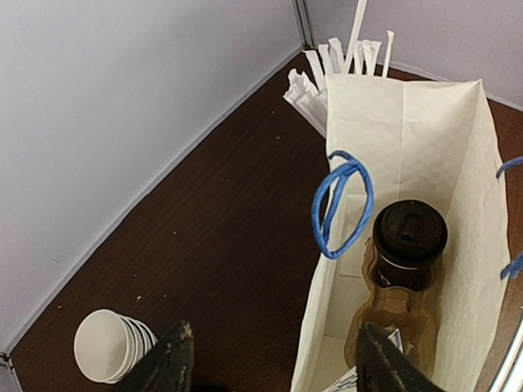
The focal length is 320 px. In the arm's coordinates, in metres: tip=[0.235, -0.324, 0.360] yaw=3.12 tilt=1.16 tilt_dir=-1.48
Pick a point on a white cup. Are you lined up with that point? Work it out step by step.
White cup: pixel (113, 340)
Going straight down, the gripper lands at: (337, 387)
Gap right in the image ≈ -0.239 m
Gap up in the image ≈ 0.033 m
Image right, in the arm's axes = (cos(yaw), sin(yaw)) = (cos(3.12), sin(3.12)) = (-1.000, 0.022)
Image up, in the arm's axes = (-sin(yaw), cos(yaw)) = (-0.022, -1.000)
Move = gap right × image right + gap up × image up = -0.239 × (-1.000, 0.022) + 0.033 × (-0.022, -1.000) = (0.238, -0.038) m
New position = tip + move = (0.235, -0.324) + (0.238, -0.038) = (0.473, -0.362) m
Length of the move = √(0.238² + (-0.038)²) = 0.241 m
Lined up (within 0.02 m)? 0.241 ≥ 0.02, so no
